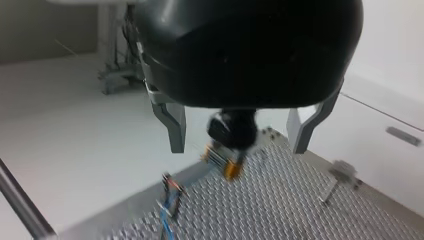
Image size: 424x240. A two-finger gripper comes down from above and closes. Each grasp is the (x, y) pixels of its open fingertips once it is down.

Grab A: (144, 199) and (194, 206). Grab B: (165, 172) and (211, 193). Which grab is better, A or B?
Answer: A

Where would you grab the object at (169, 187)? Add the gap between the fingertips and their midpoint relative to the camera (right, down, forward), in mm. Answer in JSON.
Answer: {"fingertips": [[154, 201], [185, 195]], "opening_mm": 41, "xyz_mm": [-57, 92, 390]}

